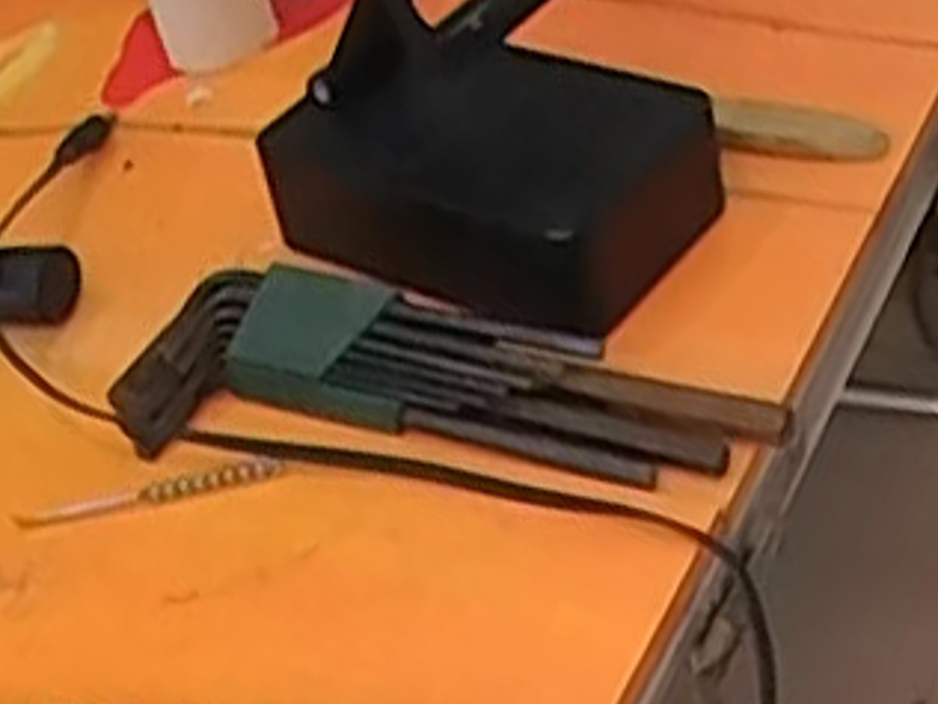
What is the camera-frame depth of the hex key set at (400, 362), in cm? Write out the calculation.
Edges: (124, 371), (771, 410)
Actual size across the view ≈ 17.0 cm
Size in the image = √((771 − 124)² + (410 − 371)²) = 648 px
Focal length ≈ 1710 px
Distance = focal length × actual size ÷ size in the image = 1710 × 17.0 ÷ 648 = 44.9 cm
